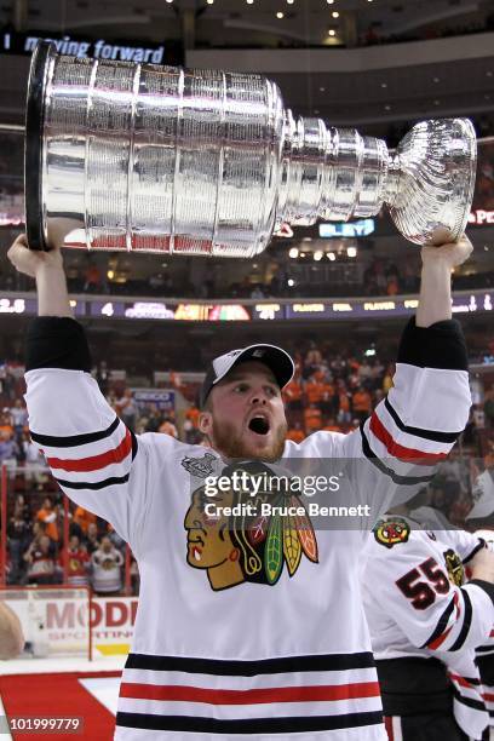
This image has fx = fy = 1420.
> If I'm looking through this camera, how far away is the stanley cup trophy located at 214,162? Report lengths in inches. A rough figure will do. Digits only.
109
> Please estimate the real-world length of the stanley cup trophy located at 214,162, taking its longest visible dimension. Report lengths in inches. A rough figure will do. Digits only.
35
